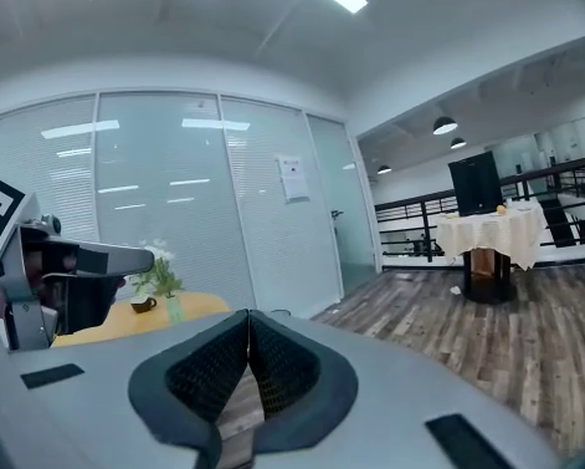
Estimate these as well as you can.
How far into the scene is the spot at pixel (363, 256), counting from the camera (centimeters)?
It's about 262.4 cm away.
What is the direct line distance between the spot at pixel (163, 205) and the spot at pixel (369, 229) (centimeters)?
Estimated: 264.9 cm.
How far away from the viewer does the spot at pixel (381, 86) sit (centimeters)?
The spot at pixel (381, 86) sits about 225.3 cm away.
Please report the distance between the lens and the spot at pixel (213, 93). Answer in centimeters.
Its depth is about 139.2 cm.
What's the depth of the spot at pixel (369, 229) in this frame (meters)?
It's about 2.784 m away.
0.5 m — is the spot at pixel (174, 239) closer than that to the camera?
no
